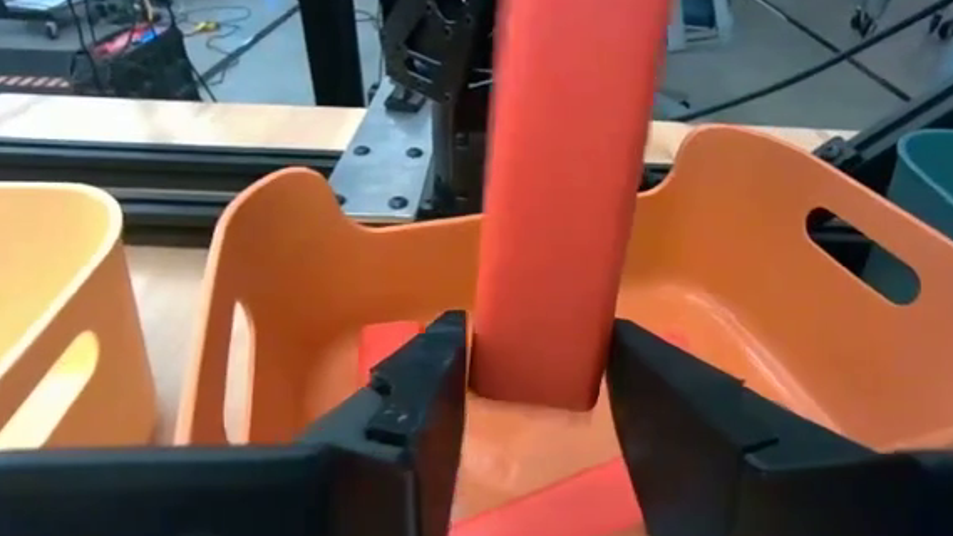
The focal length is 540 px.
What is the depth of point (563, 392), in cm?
10.0
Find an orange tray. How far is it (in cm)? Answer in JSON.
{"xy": [761, 196], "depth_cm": 21.1}
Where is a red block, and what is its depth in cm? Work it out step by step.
Position in the image: (568, 164)
Endpoints: (487, 168), (637, 181)
Span in the image = √((637 − 487)² + (181 − 168)²) = 151 px
Actual span ≈ 2.5 cm
Distance = focal length × actual span / span in the image = 540 × 2.5 / 151 = 8.9 cm
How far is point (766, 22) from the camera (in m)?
3.492
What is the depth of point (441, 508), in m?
0.082
